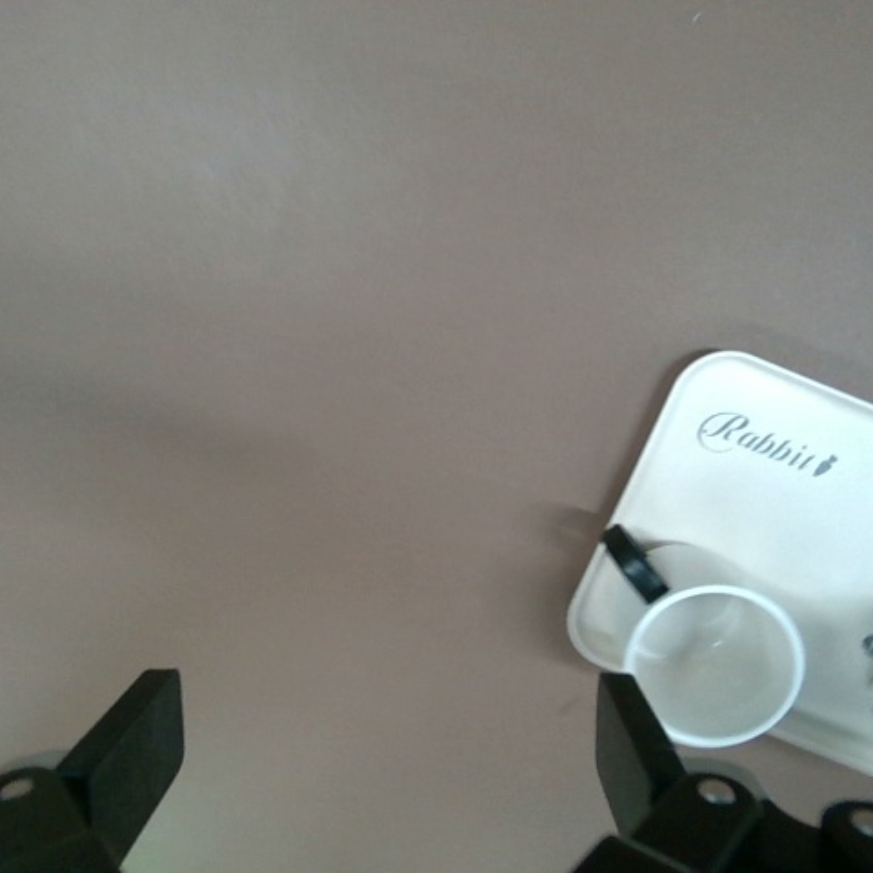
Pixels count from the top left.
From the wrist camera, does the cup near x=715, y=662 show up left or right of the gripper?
right
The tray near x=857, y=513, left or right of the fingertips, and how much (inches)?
right: 11.0 inches
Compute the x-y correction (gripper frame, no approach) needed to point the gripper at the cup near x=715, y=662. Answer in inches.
right: 7.7 inches, down: 4.2 inches
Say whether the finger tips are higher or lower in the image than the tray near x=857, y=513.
lower
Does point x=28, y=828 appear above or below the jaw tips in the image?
below
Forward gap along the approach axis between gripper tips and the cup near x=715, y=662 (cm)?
28.9 centimeters
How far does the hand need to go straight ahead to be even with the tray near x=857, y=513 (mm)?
279 millimeters
